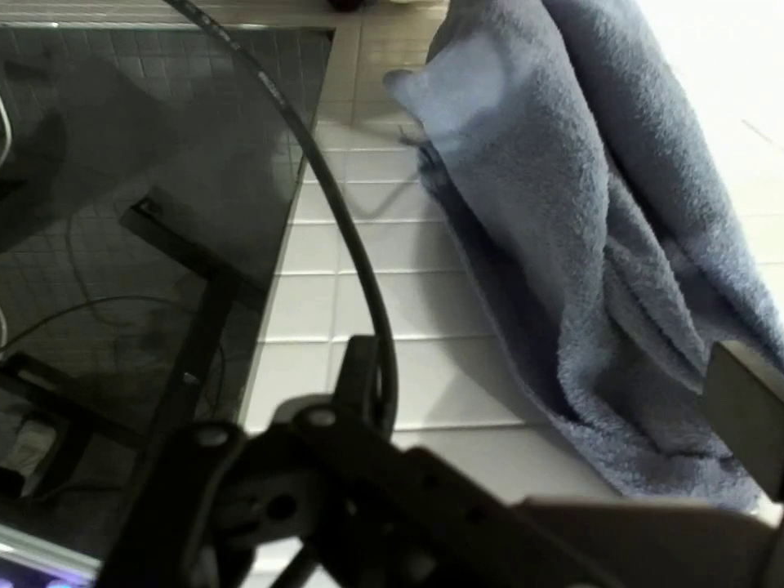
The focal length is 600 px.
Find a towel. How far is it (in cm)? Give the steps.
Location: (530, 163)
Endpoints: (487, 310), (727, 194)
Span in the image = √((727 − 487)² + (310 − 194)²) = 267 px
True span ≈ 14.5 cm
Distance = focal length × true span / span in the image = 600 × 14.5 / 267 = 32.6 cm
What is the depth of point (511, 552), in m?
0.07
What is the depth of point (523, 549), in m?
0.07
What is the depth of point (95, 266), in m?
1.58
